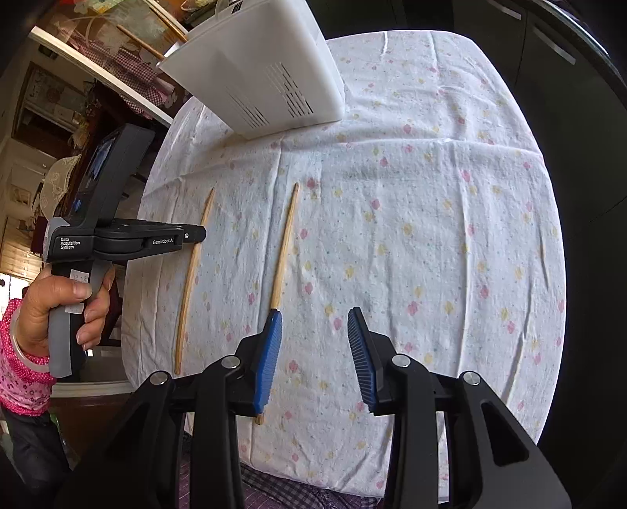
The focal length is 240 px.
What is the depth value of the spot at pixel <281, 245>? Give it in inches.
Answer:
Estimated at 8.7 inches.
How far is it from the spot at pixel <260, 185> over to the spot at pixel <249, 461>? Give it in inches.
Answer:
12.1 inches
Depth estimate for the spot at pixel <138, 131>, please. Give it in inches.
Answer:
Its depth is about 5.0 inches.
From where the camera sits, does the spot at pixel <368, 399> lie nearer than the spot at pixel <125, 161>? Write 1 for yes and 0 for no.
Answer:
1
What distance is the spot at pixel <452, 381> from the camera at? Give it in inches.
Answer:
Close to 2.7 inches.
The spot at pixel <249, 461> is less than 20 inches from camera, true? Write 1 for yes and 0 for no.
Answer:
1
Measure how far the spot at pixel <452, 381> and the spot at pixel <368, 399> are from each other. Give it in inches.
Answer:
I get 1.2 inches.
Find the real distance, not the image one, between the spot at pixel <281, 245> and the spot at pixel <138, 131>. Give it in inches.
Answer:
They're about 6.4 inches apart.
